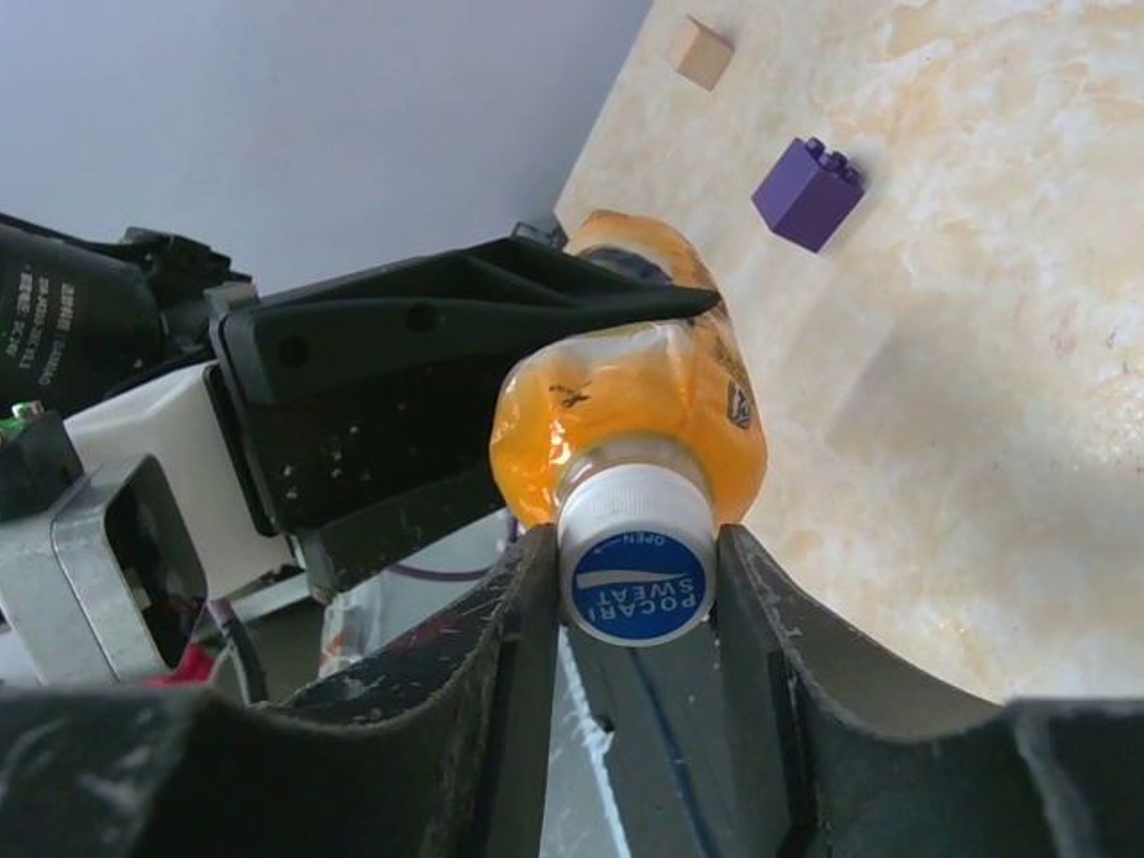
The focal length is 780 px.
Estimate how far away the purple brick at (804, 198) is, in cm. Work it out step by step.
Physical size ≈ 4.7 cm
Edges: (778, 234), (839, 153)
Size in the image = √((839 − 778)² + (234 − 153)²) = 101 px
Distance = focal length × physical size ÷ size in the image = 780 × 4.7 ÷ 101 = 36.3 cm
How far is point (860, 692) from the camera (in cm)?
7.3
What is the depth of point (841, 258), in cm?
38.0
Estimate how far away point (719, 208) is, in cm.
48.0
